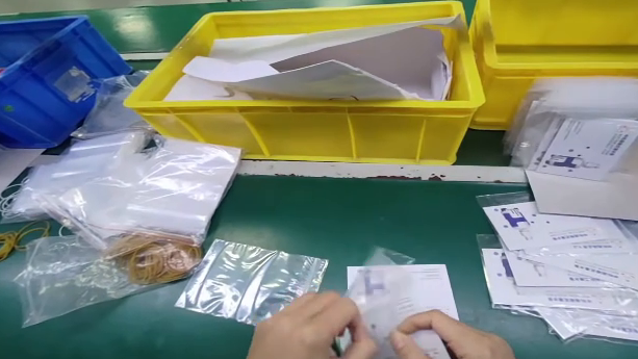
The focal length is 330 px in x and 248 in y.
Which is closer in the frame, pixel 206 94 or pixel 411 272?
pixel 411 272

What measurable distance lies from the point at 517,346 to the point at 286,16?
73.1 cm

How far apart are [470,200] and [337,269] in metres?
0.220

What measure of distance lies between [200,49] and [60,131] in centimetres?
34.7

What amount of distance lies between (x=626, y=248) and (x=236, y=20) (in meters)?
0.770

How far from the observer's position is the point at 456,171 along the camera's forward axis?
0.486 meters

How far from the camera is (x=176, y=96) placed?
496 millimetres

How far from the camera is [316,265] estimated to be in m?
0.428

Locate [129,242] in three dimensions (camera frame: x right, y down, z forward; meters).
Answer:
(-0.247, 0.109, 0.456)

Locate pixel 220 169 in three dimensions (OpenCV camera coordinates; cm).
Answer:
(-15.2, -2.3, 52.7)

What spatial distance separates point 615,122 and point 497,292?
0.995ft

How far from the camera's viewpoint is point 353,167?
518mm

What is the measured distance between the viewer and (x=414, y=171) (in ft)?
1.634

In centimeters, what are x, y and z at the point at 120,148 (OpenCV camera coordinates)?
(-34.1, -7.3, 58.7)

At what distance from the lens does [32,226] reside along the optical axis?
552 mm

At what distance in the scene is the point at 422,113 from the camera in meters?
0.393

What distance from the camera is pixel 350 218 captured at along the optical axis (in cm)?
46.2

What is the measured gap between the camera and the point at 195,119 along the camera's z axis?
0.566 meters

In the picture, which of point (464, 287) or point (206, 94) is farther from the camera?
point (206, 94)

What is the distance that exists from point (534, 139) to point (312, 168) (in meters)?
0.325
